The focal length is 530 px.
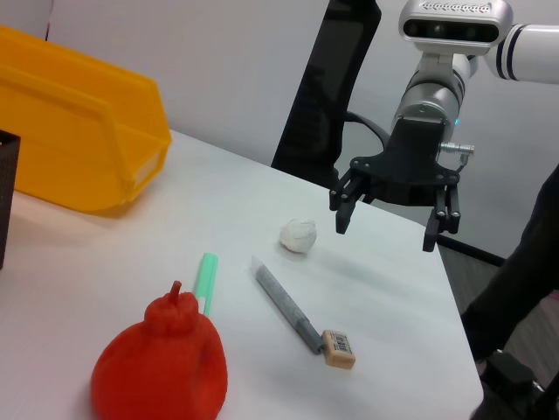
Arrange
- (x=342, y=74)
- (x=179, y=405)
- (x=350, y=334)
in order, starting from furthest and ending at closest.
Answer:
(x=342, y=74) → (x=350, y=334) → (x=179, y=405)

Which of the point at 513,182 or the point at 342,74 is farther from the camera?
the point at 513,182

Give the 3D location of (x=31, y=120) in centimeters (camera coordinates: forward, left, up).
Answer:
(48.4, 21.8, 8.3)

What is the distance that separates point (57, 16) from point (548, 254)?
4.396 ft

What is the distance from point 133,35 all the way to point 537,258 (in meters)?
1.24

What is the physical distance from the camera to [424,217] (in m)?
2.98

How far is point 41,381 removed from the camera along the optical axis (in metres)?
0.33

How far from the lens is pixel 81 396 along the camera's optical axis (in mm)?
332

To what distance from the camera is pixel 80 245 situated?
1.571 ft

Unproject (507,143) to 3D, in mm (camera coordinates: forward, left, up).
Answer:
(2647, -1156, 341)

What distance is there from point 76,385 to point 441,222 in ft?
0.97

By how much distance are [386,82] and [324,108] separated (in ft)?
2.68

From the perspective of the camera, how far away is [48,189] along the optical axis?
51.6 centimetres

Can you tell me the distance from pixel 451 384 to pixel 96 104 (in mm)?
396

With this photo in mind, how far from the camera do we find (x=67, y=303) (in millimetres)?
405

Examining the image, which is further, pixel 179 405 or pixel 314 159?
pixel 314 159

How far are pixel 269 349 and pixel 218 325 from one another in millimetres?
46

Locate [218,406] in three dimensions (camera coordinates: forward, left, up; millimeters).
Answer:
(335, 34, -121)

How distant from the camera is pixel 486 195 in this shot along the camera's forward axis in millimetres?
2780

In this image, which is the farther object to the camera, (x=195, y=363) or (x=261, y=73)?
(x=261, y=73)

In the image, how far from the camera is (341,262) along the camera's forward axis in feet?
2.04

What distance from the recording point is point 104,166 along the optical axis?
0.49 m

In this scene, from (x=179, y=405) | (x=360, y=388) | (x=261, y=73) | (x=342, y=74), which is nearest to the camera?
(x=179, y=405)
